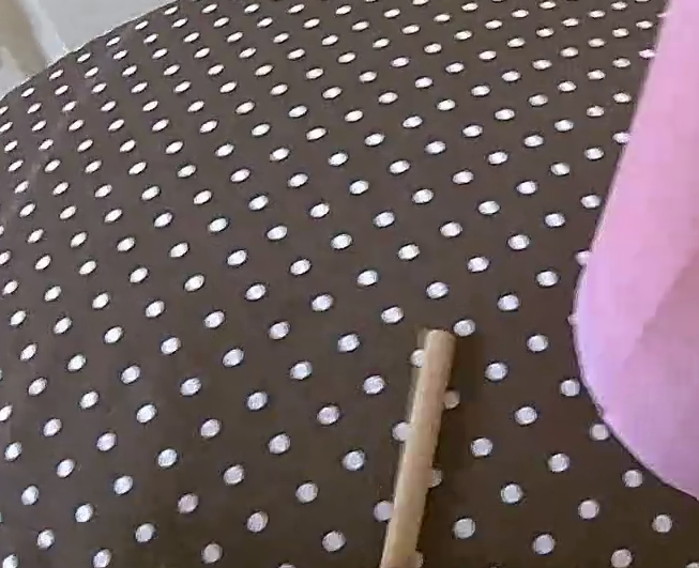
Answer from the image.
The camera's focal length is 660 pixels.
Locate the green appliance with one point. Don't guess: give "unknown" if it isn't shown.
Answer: unknown
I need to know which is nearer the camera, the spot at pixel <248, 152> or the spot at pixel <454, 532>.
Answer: The spot at pixel <454, 532>.
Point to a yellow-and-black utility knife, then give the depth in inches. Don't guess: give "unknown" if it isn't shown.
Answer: unknown
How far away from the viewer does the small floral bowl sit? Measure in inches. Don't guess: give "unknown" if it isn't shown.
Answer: unknown
